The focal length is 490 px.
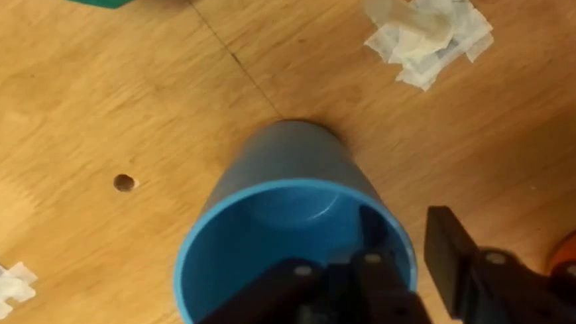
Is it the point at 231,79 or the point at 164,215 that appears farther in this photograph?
the point at 164,215

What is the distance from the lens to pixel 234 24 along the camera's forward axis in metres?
0.202

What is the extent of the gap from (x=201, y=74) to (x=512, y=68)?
134mm

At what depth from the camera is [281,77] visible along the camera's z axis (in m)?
0.211

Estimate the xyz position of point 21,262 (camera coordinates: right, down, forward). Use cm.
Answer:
(-13.6, 5.2, 25.6)

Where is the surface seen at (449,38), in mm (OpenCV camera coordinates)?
(67, -51, 199)

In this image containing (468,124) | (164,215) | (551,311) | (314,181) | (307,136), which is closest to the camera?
(551,311)

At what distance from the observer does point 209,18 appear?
7.93 inches

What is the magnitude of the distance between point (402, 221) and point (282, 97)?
3.47 inches

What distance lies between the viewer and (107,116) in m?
0.221

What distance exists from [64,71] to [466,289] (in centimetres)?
18.0

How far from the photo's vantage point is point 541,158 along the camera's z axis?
8.87 inches

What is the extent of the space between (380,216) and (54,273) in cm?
18.9

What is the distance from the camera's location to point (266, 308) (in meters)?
0.104

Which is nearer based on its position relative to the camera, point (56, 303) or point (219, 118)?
point (219, 118)

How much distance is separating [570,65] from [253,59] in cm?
13.7

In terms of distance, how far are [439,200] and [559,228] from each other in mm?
67

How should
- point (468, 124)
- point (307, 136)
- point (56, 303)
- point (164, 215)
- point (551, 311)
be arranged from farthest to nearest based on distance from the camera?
1. point (56, 303)
2. point (164, 215)
3. point (468, 124)
4. point (307, 136)
5. point (551, 311)

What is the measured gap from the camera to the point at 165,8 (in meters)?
0.200

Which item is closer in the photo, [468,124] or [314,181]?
[314,181]

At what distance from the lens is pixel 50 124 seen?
223 mm

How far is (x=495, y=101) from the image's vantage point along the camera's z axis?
0.213 m

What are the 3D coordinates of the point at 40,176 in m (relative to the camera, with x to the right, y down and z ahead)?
(-0.115, 0.007, 0.234)
